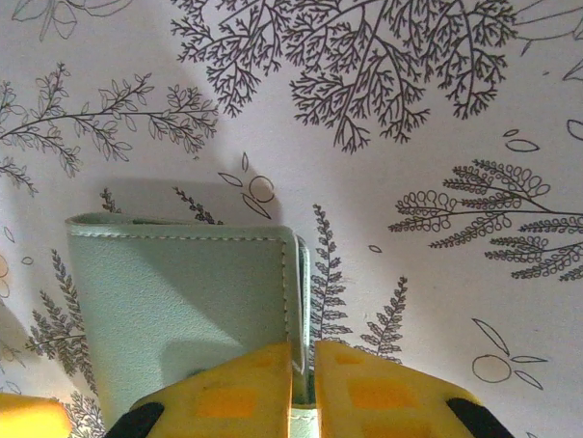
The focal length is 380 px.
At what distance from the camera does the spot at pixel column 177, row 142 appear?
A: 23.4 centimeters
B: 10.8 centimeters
B
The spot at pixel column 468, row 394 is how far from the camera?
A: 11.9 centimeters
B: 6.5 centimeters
B
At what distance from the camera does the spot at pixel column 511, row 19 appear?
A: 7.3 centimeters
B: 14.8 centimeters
A
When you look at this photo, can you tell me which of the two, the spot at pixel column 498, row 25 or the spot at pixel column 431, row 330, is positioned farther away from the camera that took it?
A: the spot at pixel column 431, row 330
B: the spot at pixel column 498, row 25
A
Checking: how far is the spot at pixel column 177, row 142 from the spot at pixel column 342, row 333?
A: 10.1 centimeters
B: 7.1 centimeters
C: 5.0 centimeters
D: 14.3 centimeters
B
